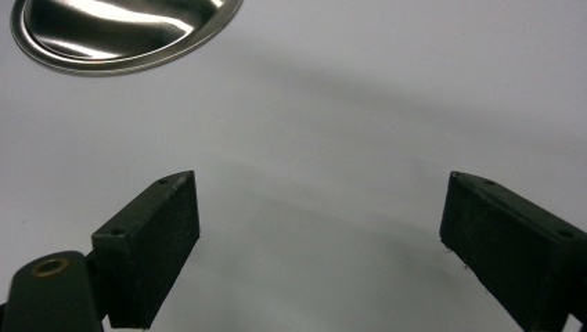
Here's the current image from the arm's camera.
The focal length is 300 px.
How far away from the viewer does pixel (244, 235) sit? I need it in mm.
around 118 mm

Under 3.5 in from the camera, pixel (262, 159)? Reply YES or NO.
NO

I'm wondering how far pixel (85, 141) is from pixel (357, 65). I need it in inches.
around 5.5 in

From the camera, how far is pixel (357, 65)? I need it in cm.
around 15.7 cm

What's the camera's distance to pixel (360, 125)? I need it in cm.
around 14.0 cm

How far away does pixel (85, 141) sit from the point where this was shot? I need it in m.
around 0.140 m

